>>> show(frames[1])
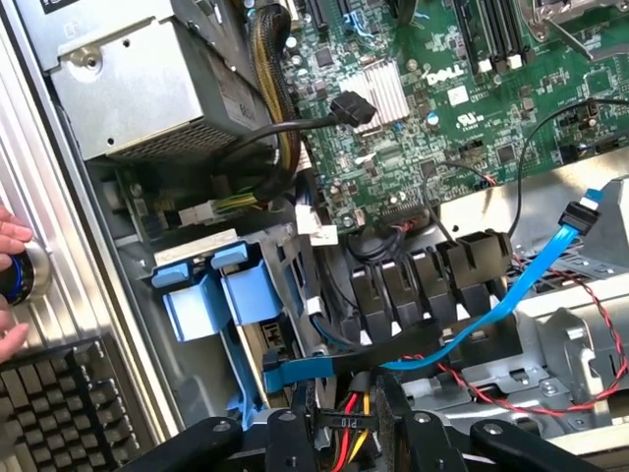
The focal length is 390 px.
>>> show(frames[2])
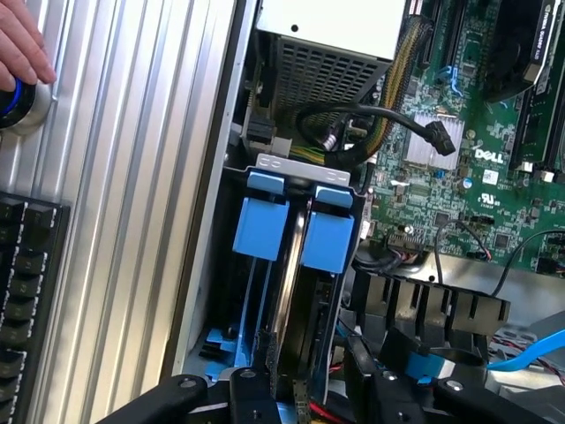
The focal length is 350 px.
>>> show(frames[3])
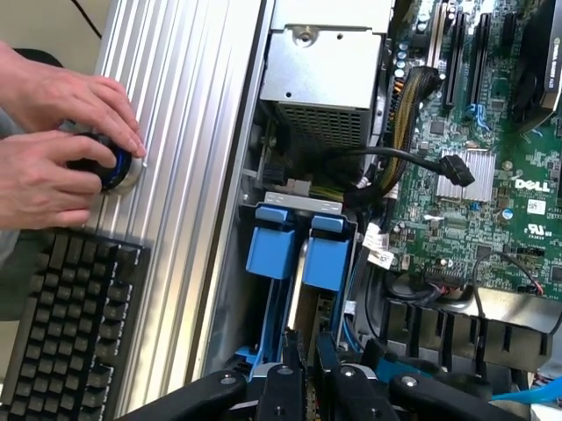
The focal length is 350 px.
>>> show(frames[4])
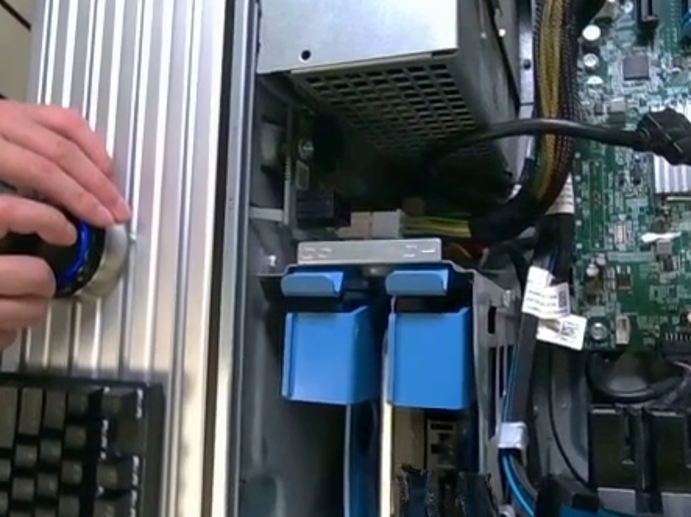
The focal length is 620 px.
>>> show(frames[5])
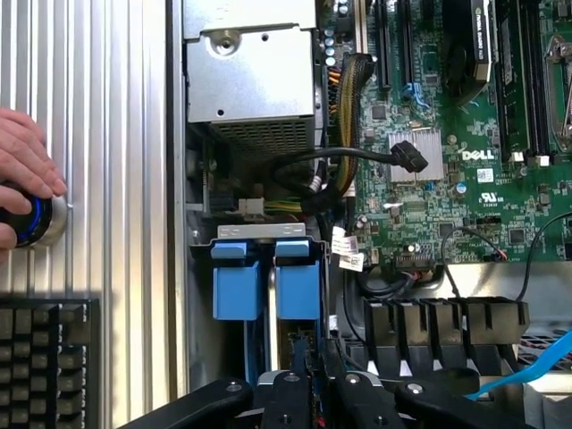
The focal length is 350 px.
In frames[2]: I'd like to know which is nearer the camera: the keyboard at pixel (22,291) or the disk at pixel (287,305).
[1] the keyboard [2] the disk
[2]
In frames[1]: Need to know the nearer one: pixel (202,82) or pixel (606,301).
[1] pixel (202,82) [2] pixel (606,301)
[1]
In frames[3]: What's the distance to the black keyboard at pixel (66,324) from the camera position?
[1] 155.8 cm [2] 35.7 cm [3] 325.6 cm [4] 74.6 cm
[2]
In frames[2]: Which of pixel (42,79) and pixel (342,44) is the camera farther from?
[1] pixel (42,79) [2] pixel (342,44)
[1]
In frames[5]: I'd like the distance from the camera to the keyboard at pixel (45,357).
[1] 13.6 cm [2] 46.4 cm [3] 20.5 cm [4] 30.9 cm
[4]
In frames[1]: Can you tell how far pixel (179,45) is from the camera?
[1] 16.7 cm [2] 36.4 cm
[1]
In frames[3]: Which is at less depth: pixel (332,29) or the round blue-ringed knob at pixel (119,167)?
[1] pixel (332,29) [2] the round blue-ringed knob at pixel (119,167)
[1]
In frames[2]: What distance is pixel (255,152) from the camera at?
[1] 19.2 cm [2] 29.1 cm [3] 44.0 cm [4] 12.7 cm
[1]
